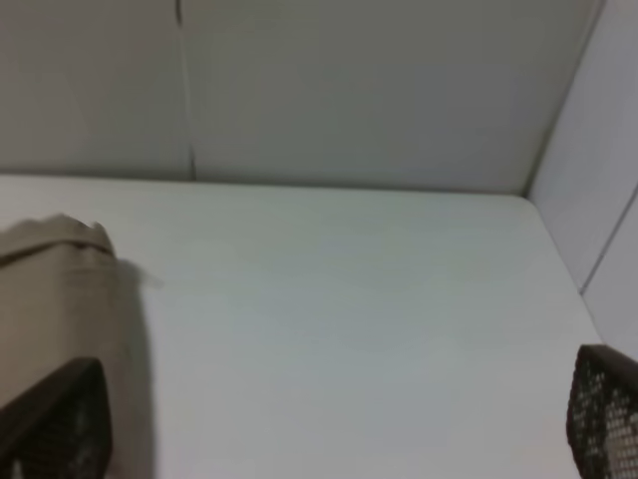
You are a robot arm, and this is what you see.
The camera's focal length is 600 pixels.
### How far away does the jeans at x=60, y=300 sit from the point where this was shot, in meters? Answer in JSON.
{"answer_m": 0.478}

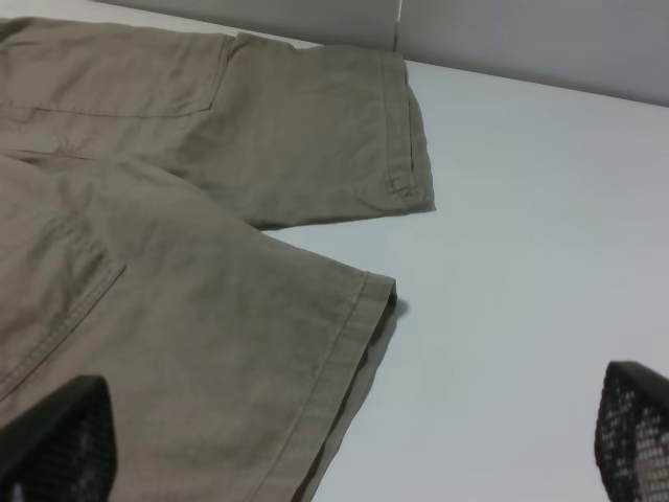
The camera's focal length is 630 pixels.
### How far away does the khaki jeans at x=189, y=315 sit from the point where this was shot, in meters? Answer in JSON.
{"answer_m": 0.427}

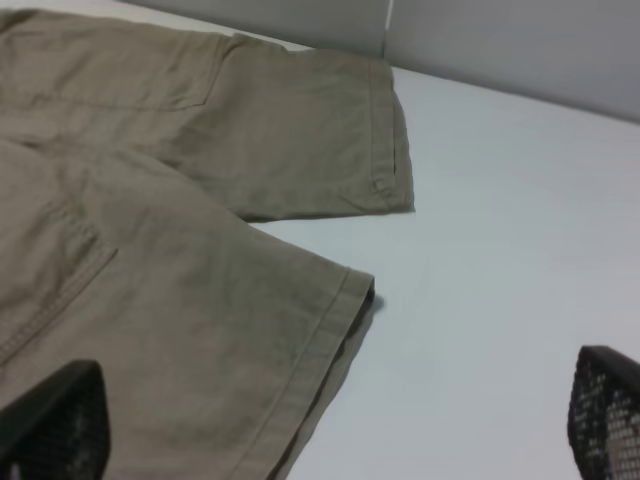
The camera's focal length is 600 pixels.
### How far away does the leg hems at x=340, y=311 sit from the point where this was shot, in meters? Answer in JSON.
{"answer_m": 0.432}

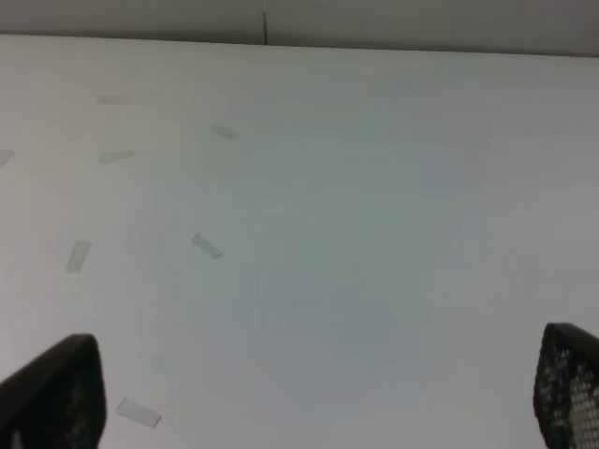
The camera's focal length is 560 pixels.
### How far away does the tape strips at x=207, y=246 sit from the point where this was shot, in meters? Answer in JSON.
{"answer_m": 0.463}

